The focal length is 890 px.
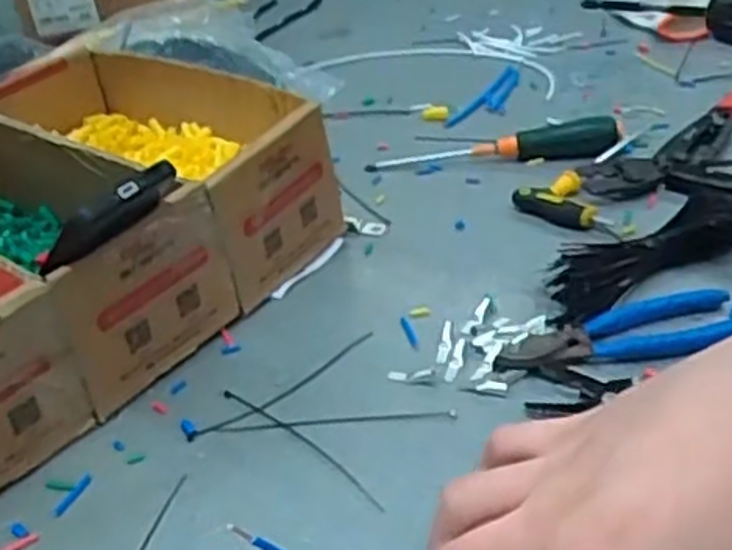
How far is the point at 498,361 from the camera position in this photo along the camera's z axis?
22.33 inches

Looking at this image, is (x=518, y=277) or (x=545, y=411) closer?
(x=545, y=411)

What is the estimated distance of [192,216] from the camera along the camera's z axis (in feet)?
1.904

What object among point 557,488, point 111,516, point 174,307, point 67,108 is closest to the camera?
point 557,488

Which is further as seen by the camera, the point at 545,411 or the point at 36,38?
the point at 36,38

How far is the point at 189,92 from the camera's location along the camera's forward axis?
0.787 m

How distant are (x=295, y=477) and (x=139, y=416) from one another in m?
0.123

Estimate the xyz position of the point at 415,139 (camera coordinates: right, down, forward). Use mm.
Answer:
(49, -132, 876)

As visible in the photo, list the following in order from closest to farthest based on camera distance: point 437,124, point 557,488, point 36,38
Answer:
point 557,488 < point 437,124 < point 36,38

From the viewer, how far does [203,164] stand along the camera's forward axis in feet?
2.456

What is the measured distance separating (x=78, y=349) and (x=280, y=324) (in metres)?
0.150

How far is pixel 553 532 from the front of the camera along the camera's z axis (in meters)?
0.312

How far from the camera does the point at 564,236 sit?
0.690m

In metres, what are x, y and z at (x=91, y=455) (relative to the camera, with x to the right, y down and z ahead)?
(-0.168, 0.110, 0.550)

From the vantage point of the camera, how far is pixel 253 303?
2.138 ft

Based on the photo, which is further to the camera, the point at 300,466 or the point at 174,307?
the point at 174,307

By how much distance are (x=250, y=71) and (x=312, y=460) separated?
54.8 centimetres

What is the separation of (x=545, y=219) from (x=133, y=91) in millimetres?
392

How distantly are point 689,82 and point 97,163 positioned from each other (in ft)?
1.957

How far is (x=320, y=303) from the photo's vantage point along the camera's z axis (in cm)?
65.3

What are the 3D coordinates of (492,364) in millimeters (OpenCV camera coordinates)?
(81, 57, 569)

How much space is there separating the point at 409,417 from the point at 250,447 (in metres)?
0.098

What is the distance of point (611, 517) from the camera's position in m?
0.299
